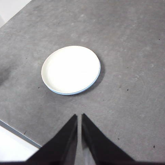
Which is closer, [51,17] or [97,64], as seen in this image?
[97,64]

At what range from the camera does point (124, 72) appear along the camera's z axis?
1.654 ft

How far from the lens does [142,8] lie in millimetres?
679

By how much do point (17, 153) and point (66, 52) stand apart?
37.0cm

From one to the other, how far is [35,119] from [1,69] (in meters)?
0.304

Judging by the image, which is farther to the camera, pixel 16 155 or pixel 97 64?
pixel 97 64

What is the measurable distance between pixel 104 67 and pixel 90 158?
1.524ft

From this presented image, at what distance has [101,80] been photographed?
50.5 centimetres

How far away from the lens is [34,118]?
0.476 m

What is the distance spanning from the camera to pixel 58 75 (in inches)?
21.23

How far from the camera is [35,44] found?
0.689 m

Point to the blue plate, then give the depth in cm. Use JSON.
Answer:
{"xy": [94, 81], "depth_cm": 47.9}

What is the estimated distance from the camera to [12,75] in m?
0.606

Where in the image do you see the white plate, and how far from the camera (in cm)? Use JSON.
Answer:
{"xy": [69, 69], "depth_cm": 54.5}

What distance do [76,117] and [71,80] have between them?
1.298 feet

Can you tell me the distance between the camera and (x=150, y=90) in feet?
1.476

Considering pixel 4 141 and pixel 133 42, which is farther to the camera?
pixel 133 42

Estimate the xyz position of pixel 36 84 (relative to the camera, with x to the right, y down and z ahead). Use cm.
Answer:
(-16.6, 0.9, 55.4)

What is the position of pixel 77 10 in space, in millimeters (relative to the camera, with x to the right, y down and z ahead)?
(-27, -363, 781)
